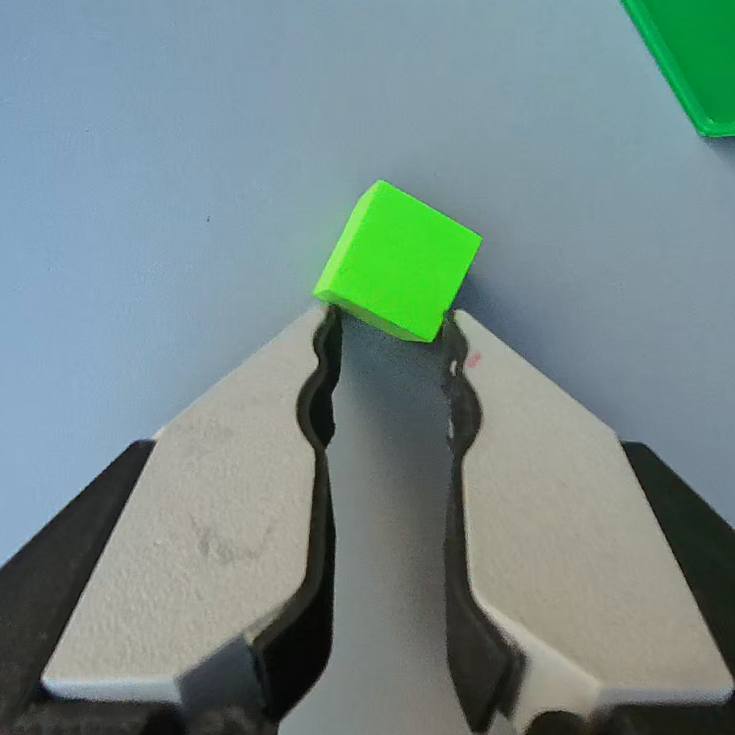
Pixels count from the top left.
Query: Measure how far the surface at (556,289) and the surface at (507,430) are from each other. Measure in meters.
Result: Somewhere around 0.083 meters.
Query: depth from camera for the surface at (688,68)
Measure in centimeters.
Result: 16.6 centimeters.
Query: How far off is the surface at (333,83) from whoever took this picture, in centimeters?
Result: Its depth is about 15.2 centimeters.
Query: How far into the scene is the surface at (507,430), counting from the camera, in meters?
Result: It's about 0.096 meters away.
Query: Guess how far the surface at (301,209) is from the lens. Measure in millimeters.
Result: Close to 153 millimeters.
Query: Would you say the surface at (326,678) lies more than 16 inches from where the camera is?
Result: no
